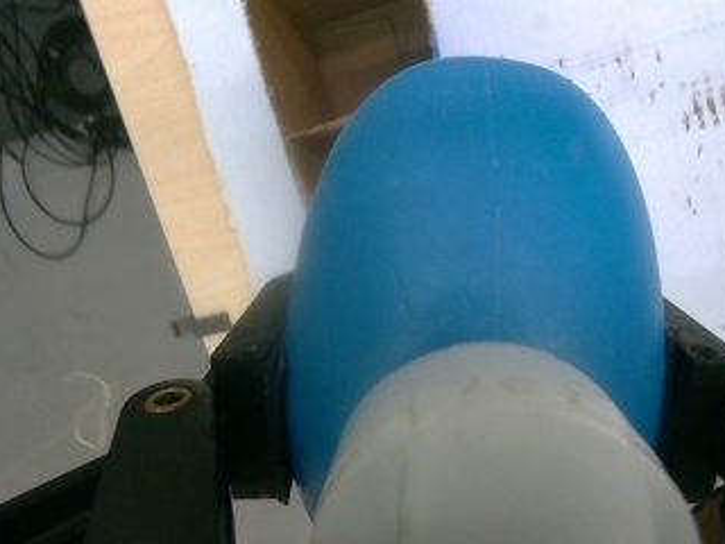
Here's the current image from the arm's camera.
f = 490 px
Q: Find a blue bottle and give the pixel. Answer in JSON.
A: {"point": [479, 261]}
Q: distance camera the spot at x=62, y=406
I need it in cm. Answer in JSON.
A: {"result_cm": 143.5}
